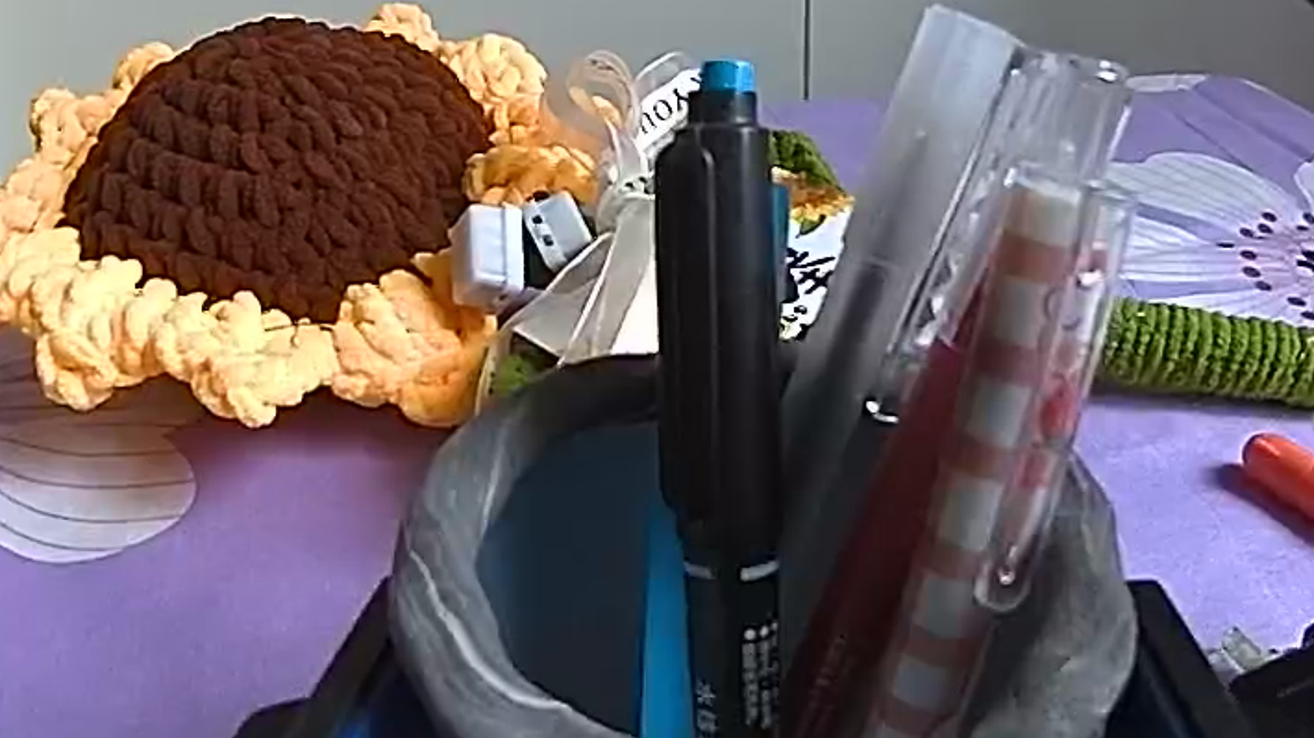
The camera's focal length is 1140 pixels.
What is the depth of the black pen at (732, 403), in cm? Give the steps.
Physical span ≈ 1.1 cm
Opposite edges: (662, 405), (778, 403)
Span in pixels = sqrt((778 - 662)^2 + (405 - 403)^2) = 116 px
Depth = focal length * physical span / span in pixels = 1140 * 1.1 / 116 = 10.8 cm
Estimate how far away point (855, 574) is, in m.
0.106
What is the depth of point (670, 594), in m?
0.108
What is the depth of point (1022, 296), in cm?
9.3
